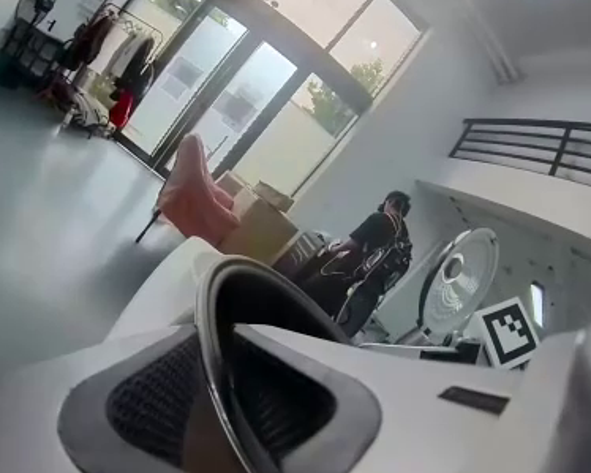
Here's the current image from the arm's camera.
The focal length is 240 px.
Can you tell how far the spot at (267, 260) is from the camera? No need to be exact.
approximately 2.24 meters
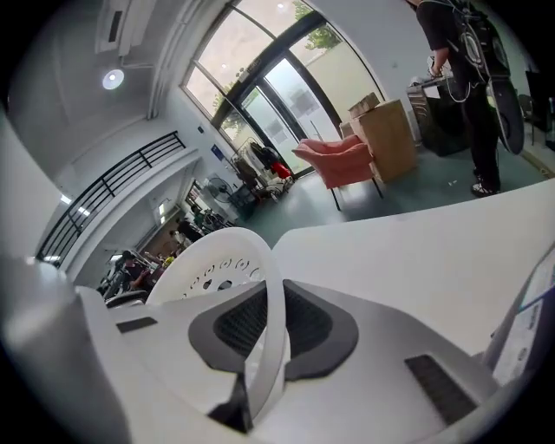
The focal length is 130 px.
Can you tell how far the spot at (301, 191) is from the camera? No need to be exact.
approximately 2.64 meters
